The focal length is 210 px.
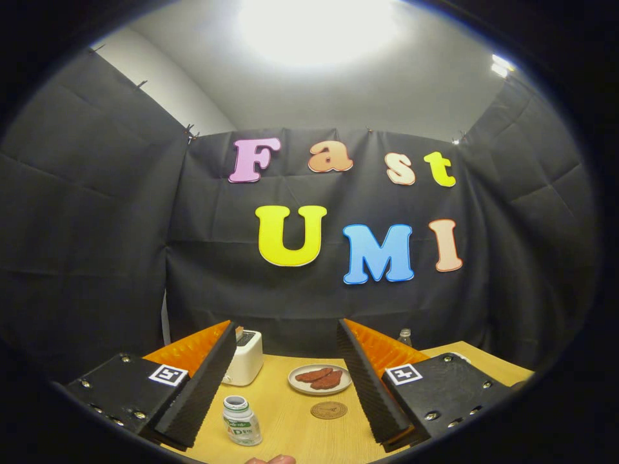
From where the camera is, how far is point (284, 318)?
799mm

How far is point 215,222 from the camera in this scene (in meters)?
0.881

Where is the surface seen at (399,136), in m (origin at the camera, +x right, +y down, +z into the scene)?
(0.532, -0.624, 0.997)

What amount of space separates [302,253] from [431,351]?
0.771 m

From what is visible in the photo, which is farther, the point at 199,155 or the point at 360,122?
the point at 360,122

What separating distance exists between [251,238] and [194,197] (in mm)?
392

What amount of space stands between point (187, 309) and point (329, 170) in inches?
39.92

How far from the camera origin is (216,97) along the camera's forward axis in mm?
1305

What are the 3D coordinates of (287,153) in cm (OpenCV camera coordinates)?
(-10.0, -44.4, 95.7)

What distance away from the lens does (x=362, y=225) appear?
0.885 metres

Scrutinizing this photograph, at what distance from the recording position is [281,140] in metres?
0.974

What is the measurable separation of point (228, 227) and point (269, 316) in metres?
0.481

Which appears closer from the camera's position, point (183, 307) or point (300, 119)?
point (183, 307)

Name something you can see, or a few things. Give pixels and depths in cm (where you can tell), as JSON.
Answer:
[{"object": "wooden table", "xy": [291, 428]}, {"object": "plate", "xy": [320, 379], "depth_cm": 48.6}, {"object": "small juice bottle", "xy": [242, 421]}, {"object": "white toaster", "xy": [245, 356], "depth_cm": 45.1}, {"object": "clear glass vessel", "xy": [405, 336]}, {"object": "round brown coaster", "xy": [329, 410]}]

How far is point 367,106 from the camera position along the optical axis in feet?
4.754

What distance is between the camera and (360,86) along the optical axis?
4.083 ft

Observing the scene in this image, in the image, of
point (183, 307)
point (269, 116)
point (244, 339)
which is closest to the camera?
point (244, 339)

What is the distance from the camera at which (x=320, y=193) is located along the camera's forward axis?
907 mm
